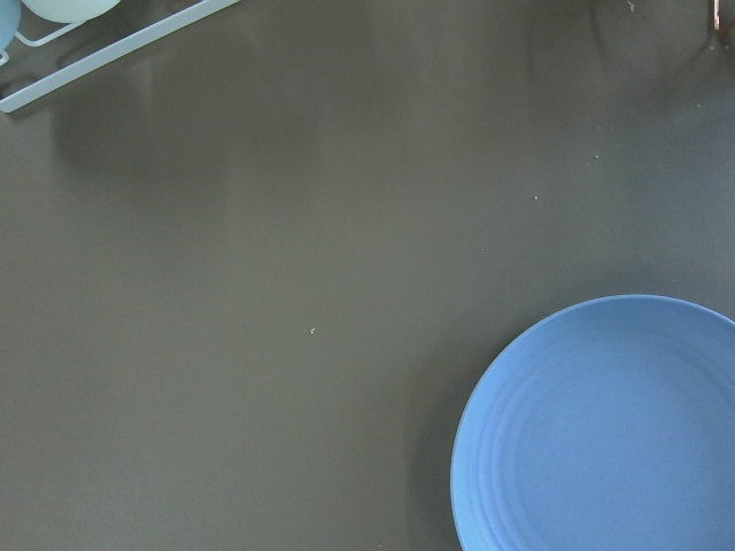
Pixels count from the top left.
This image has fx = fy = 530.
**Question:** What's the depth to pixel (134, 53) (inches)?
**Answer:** The camera is 14.1 in from pixel (134, 53).

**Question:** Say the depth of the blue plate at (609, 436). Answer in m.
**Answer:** Roughly 0.341 m from the viewpoint.

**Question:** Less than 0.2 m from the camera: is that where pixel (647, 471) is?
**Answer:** nope

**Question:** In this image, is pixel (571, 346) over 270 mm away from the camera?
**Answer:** yep

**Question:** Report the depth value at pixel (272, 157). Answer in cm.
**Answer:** 35.4 cm or so.

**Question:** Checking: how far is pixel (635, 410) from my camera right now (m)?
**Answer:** Around 0.341 m.

